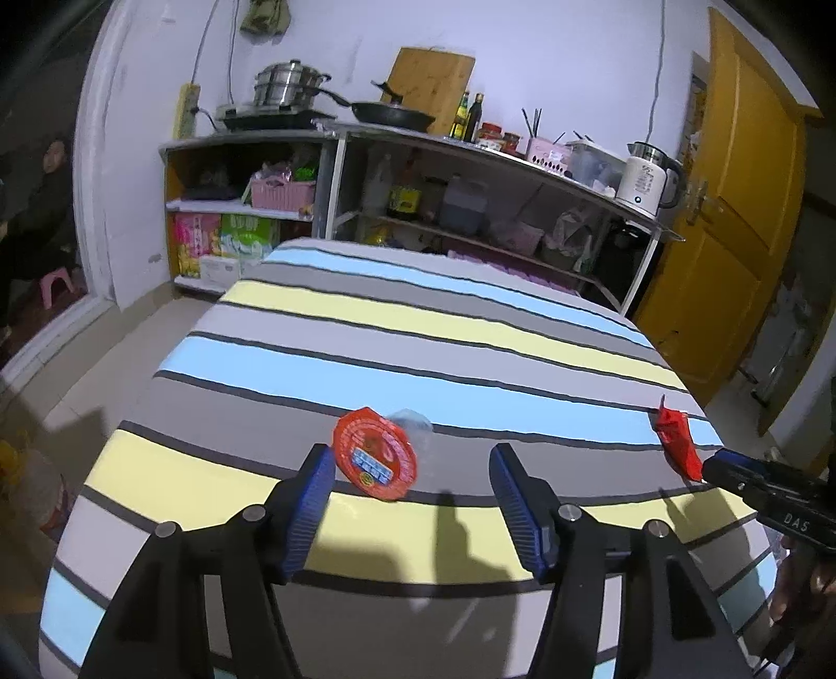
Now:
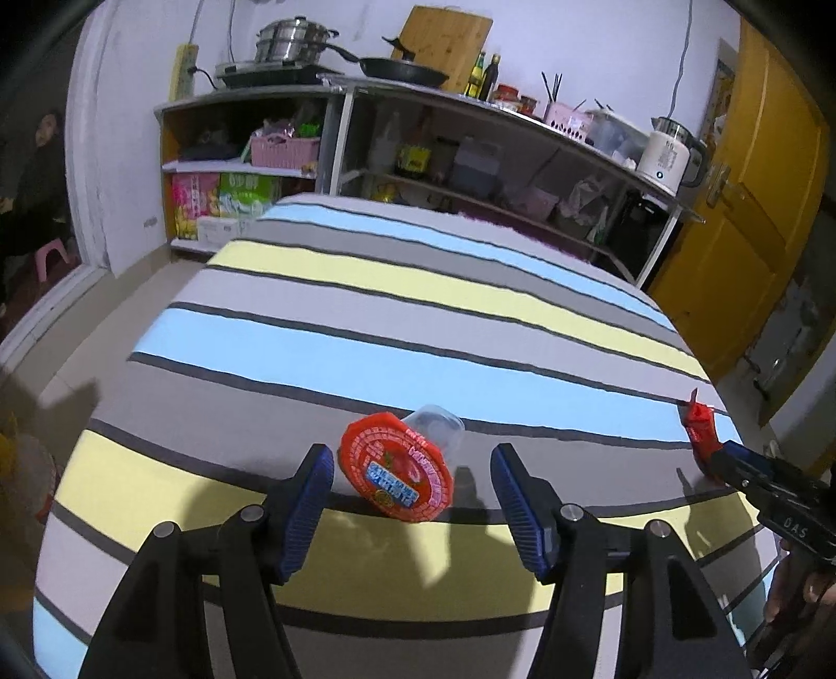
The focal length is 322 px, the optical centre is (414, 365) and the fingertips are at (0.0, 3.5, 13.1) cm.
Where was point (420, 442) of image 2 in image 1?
[390, 427]
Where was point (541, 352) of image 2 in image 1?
[509, 370]
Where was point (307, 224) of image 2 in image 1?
[305, 266]
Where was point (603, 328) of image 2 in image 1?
[573, 348]
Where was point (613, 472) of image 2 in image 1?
[576, 469]
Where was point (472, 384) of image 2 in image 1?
[445, 395]
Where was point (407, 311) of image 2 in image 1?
[391, 340]
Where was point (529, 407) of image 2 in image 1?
[496, 414]
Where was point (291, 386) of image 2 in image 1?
[294, 398]
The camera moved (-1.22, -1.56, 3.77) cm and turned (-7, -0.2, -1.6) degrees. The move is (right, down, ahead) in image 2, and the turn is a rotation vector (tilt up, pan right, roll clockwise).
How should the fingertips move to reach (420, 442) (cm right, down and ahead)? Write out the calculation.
In image 1: (390, 427)
Lens distortion: small
With the camera's turn undone = (390, 427) rotated by (7, 0.2, 1.6) degrees = (390, 386)
Shift in y = 386 - 442 = -56 px
Pixels from centre = 386 - 365 = 21 px
Depth = (focal length * move down - pixels from centre * move ahead) / shift = (322 * (-1.56) - 21 * 3.77) / (-56) = (-502.32 - 79.17) / (-56) = -581.49 / (-56) = 10.4 cm
Right of the camera = (x - centre x) * depth / focal length = (420 - 414) * 10.4 / 322 = 0.2 cm
Down from the camera = (y - centre y) * depth / focal length = (442 - 365) * 10.4 / 322 = 2.5 cm
Offset = (right, down, depth) - fingertips = (0.2, 2.5, 10.4) - (0.0, 3.5, 13.1) = (0.2, -1.0, -2.7) cm
Between the fingers? maybe
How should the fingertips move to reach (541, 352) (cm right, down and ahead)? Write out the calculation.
In image 1: (509, 370)
Lens distortion: too large to triangulate
Depth by eye ~ 22.7 cm
Right of the camera ~ 9.5 cm
Down from the camera ~ -1.0 cm
Offset = (right, down, depth) - fingertips = (9.5, -1.0, 22.7) - (0.0, 3.5, 13.1) = (9.5, -4.5, 9.6) cm
Between the fingers? no
